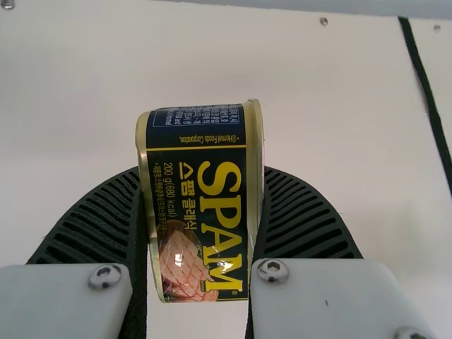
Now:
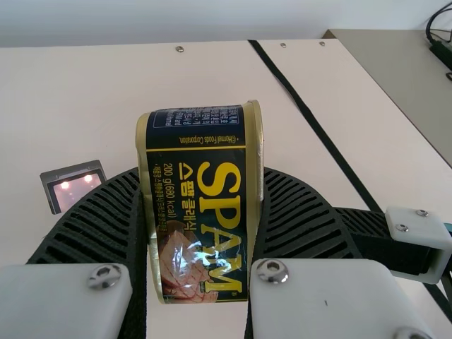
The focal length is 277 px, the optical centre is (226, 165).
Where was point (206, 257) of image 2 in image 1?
moved
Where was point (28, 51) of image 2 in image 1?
[191, 13]
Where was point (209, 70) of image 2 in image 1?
[348, 58]
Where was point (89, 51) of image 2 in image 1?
[241, 19]
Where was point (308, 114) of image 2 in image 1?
[436, 129]
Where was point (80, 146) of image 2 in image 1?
hidden
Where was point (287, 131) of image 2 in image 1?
[408, 144]
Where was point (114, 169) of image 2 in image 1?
hidden
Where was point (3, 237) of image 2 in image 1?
hidden
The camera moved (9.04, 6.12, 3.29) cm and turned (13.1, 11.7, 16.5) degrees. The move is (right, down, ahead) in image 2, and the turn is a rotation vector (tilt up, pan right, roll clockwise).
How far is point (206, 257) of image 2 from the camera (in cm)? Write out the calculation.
In image 1: it moved, so can't triangulate
Depth ≈ 11.5 cm
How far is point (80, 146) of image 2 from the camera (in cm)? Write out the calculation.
In image 1: hidden, so can't triangulate
Depth ≈ 32.4 cm
